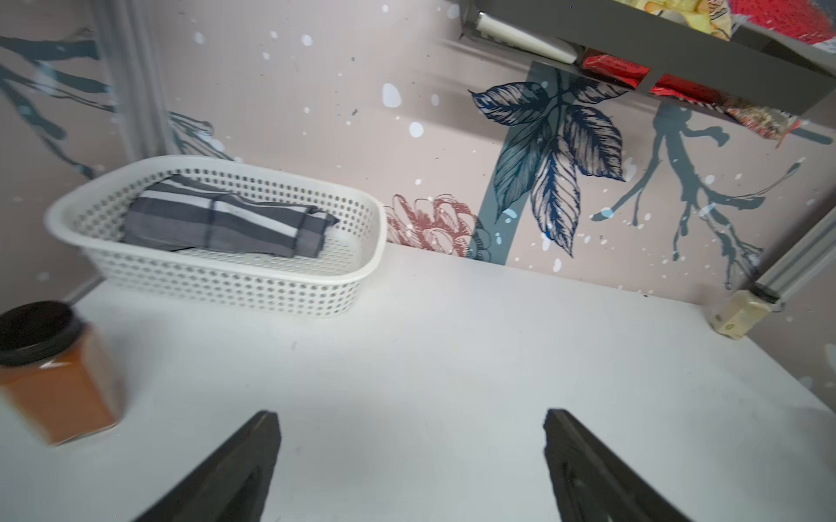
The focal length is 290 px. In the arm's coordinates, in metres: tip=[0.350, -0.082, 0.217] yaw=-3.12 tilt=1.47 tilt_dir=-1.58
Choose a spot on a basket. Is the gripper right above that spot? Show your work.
Basket: at (217, 286)
Spot straight below the gripper: below the picture
Gap right in the picture ≈ -0.189 m
Gap up in the picture ≈ 0.208 m
Picture right, in the arm's axes = (cos(yaw), sin(yaw)) = (cos(-3.12), sin(-3.12)) = (-1.000, -0.022)
Picture up, in the arm's axes = (-sin(yaw), cos(yaw)) = (0.022, -1.000)
Move = gap right × picture right + gap up × picture up = -0.189 × (-1.000, -0.022) + 0.208 × (0.022, -1.000) = (0.194, -0.204) m
Goal = tip + move = (0.350, -0.082) + (0.194, -0.204) = (0.544, -0.286) m
Length of the move = √(0.194² + (-0.204)²) = 0.282 m
Lined up (within 0.02 m)? 0.282 ≥ 0.02, so no
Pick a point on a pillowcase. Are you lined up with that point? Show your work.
Pillowcase: at (225, 221)
Spot straight below the gripper: below the picture
Gap right in the picture ≈ -0.227 m
Gap up in the picture ≈ 0.306 m
Picture right, in the arm's axes = (cos(yaw), sin(yaw)) = (cos(-3.12), sin(-3.12)) = (-1.000, -0.022)
Picture up, in the arm's axes = (-sin(yaw), cos(yaw)) = (0.022, -1.000)
Move = gap right × picture right + gap up × picture up = -0.227 × (-1.000, -0.022) + 0.306 × (0.022, -1.000) = (0.234, -0.301) m
Goal = tip + move = (0.350, -0.082) + (0.234, -0.301) = (0.584, -0.383) m
Length of the move = √(0.234² + (-0.301)²) = 0.381 m
Lined up (within 0.02 m)? 0.381 ≥ 0.02, so no
